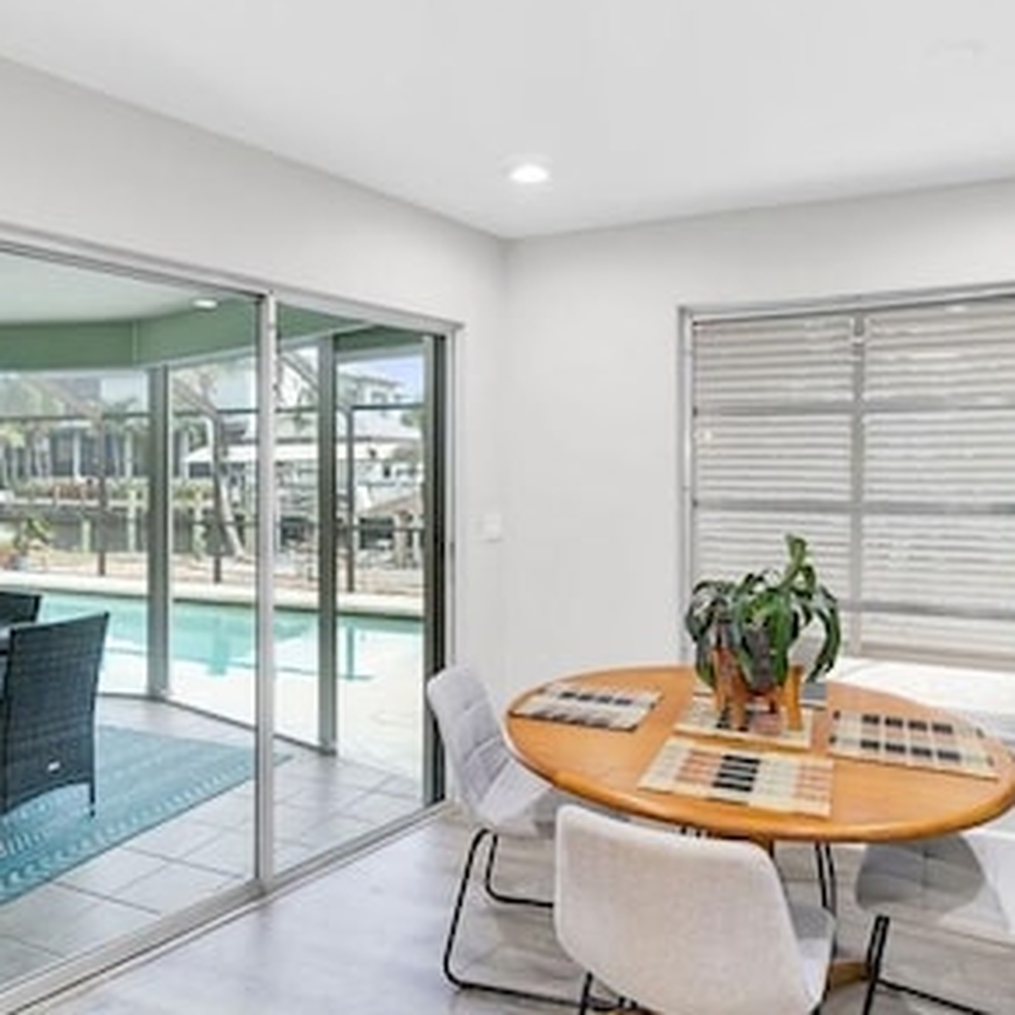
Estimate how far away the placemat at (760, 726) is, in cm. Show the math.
Edges: (674, 723), (812, 740)
Real size ≈ 39.0 cm
Size in pixels = sqrt((812 - 674)^2 + (740 - 723)^2) = 139 px
Focal length ≈ 910 px
Distance = focal length * real size / size in pixels = 910 * 39.0 / 139 = 255.3 cm
